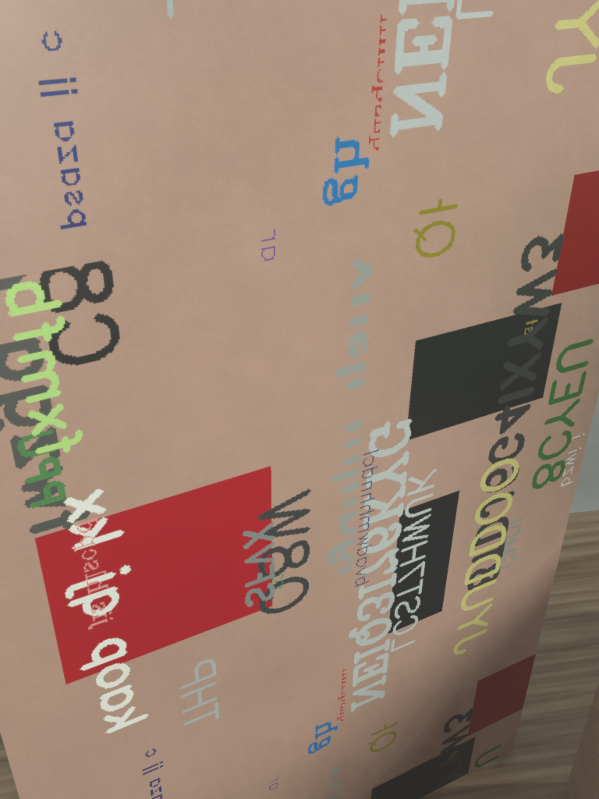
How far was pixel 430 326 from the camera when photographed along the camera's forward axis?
0.206 m

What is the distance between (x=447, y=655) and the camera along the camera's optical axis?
28.6cm

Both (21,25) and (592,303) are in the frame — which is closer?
(21,25)

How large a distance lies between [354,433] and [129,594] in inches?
2.68

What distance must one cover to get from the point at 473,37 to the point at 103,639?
161 mm

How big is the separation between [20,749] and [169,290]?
0.126 meters

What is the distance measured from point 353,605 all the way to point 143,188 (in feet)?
0.470

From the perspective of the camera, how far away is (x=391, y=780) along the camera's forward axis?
311 mm

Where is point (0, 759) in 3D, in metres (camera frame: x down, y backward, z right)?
(0.148, -0.343, -0.123)

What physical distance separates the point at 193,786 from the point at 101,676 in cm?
6.5

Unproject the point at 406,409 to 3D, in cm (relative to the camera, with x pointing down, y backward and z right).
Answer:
(0.3, -21.7, 2.8)

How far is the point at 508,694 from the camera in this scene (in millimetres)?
322

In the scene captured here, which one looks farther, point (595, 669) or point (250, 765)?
point (595, 669)

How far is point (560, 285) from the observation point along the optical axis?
22.2 cm

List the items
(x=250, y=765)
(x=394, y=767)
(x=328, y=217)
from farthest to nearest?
(x=394, y=767) > (x=250, y=765) > (x=328, y=217)

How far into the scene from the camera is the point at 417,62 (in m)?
0.169

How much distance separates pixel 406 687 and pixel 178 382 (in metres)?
0.159

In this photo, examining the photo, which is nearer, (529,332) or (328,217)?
(328,217)

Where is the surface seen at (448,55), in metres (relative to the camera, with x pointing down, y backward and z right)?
(-0.070, -0.171, 0.030)

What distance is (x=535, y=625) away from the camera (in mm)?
305

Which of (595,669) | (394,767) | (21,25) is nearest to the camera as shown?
(21,25)

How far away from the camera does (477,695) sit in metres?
0.311

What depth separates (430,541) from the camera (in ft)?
0.819
